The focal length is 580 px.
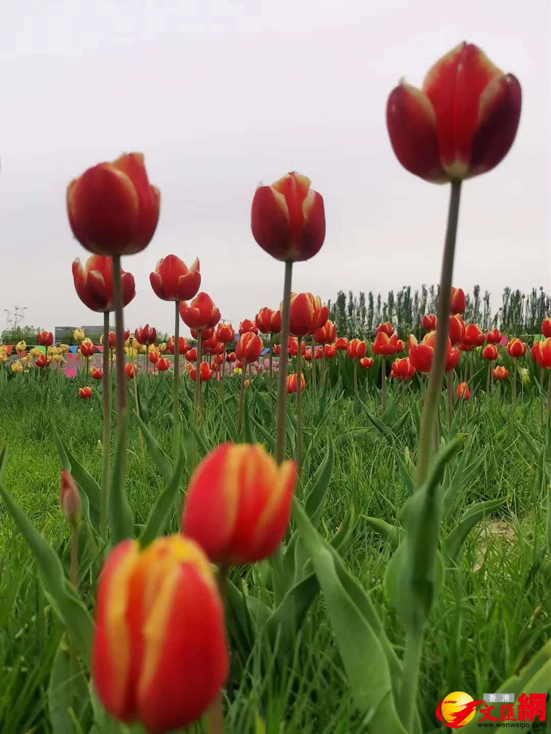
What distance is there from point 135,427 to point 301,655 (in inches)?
107

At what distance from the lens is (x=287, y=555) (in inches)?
48.3

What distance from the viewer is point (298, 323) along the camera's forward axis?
1.76 m

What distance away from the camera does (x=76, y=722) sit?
0.76 meters

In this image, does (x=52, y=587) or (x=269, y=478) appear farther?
(x=52, y=587)

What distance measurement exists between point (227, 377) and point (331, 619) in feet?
17.5

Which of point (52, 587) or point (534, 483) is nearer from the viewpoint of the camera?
point (52, 587)

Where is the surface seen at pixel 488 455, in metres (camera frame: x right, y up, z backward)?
(1.07, -0.44, -2.91)

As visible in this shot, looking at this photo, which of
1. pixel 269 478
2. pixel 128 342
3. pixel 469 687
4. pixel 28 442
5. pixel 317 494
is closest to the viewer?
pixel 269 478

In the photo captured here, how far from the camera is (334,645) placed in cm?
103

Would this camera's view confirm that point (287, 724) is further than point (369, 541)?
No

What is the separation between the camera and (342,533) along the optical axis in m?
1.20

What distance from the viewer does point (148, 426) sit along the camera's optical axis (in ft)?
10.8

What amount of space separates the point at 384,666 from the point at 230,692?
1.25 feet

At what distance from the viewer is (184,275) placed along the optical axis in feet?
5.64

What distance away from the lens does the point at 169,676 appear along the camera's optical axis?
40cm

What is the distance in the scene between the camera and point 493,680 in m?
1.04

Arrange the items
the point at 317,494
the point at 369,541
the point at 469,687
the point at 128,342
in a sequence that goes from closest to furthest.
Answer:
the point at 469,687, the point at 317,494, the point at 369,541, the point at 128,342

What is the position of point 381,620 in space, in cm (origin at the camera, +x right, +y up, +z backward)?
(22, -52, -118)

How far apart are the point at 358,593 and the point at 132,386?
4.02 meters

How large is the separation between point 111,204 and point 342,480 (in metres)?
1.70

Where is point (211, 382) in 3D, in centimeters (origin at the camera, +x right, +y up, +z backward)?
(-54, -13, -487)

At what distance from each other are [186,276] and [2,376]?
19.3ft
